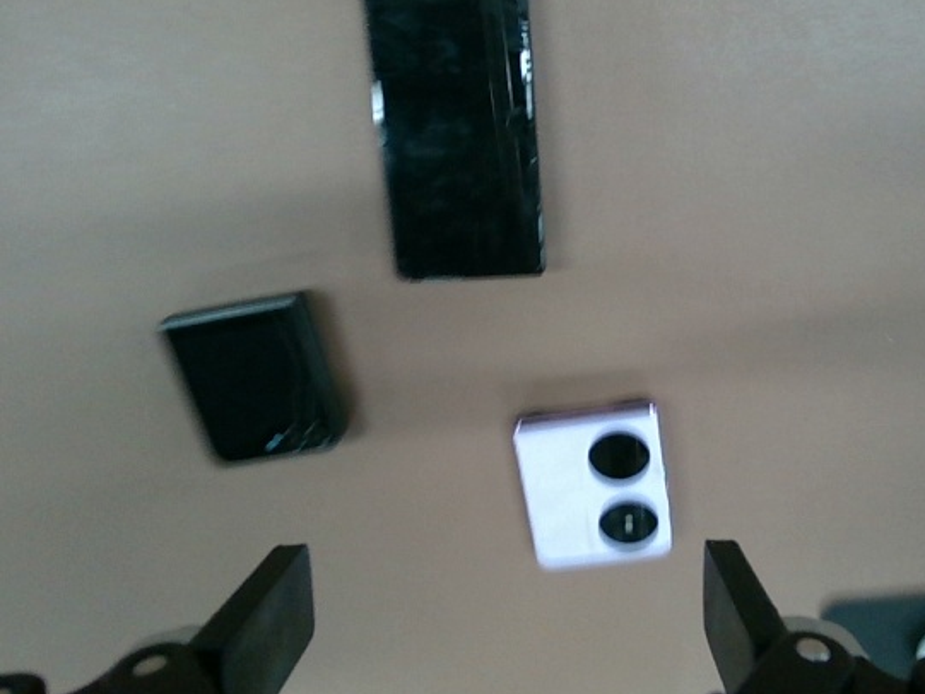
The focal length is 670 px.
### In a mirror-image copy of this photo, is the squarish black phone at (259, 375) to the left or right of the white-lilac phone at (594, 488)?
right

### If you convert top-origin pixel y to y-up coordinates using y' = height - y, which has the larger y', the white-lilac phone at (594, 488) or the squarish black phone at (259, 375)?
the squarish black phone

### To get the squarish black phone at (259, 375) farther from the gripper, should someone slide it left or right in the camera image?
left

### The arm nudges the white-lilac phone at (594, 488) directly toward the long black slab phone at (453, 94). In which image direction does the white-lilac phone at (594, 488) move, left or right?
left

